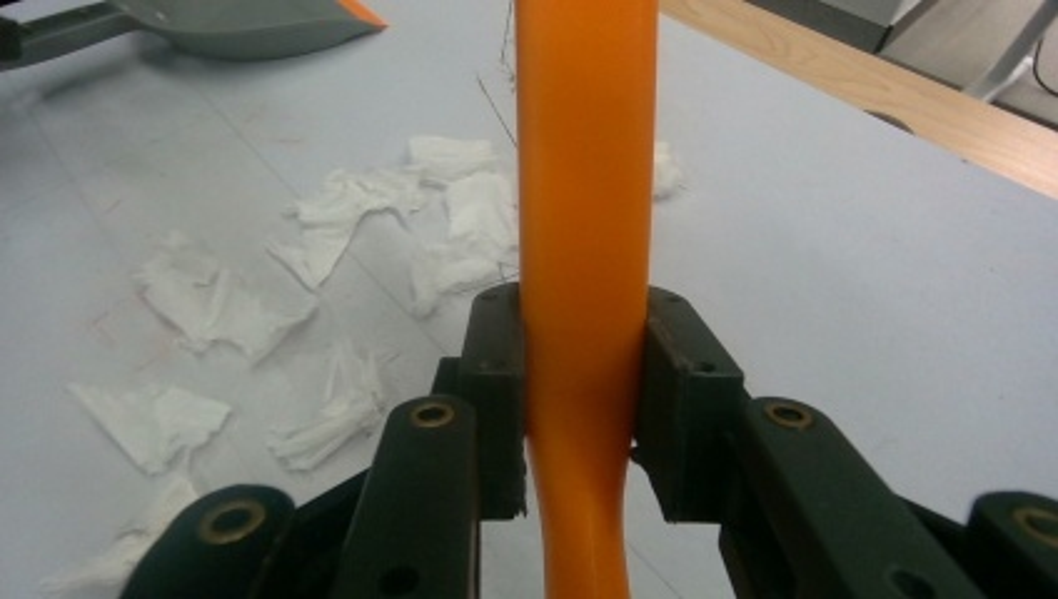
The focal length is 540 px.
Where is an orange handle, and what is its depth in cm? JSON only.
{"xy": [585, 38], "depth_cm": 8.0}
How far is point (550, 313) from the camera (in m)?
0.090
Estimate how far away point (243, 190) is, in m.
0.310
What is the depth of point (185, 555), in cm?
5.2
